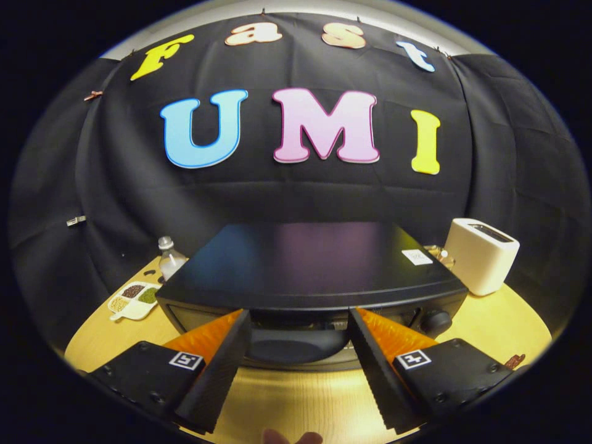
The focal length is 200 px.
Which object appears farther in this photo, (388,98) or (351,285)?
(388,98)

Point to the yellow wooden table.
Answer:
[300,401]

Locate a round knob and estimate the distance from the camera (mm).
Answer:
(435, 320), 142 mm

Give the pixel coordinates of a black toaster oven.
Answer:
[306, 266]

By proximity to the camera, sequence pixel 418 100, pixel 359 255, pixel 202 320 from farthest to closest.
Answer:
1. pixel 418 100
2. pixel 359 255
3. pixel 202 320

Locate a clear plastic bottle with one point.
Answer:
(170, 256)

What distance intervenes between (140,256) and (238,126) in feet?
2.208

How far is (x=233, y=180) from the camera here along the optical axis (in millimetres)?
622

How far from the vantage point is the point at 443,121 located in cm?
56.9

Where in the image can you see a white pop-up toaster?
(481, 256)

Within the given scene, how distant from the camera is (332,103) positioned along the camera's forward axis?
0.555 meters

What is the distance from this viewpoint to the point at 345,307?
143 mm

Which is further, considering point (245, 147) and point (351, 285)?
point (245, 147)

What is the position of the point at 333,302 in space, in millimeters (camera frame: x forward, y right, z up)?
(150, 31, -75)

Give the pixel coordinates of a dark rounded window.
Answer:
(296, 345)

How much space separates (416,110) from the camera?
558 millimetres

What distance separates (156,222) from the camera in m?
0.635

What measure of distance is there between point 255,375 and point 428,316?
0.254 metres

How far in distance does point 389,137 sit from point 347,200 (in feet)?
1.008

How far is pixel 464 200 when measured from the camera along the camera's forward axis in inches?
27.13

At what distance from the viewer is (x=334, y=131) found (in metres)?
0.589

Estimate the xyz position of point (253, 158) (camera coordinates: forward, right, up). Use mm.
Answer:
(606, -137, 234)

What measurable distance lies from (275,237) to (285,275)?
0.099 m
